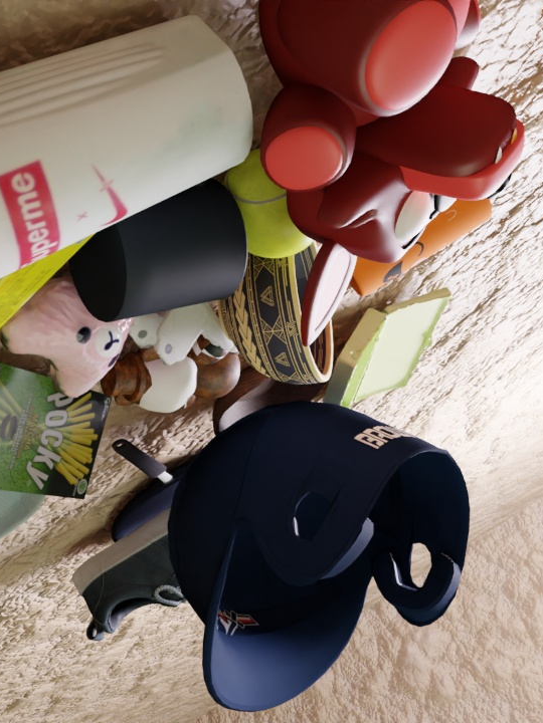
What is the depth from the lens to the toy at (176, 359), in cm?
67.8
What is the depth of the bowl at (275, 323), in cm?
61.9
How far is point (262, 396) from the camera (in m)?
0.816
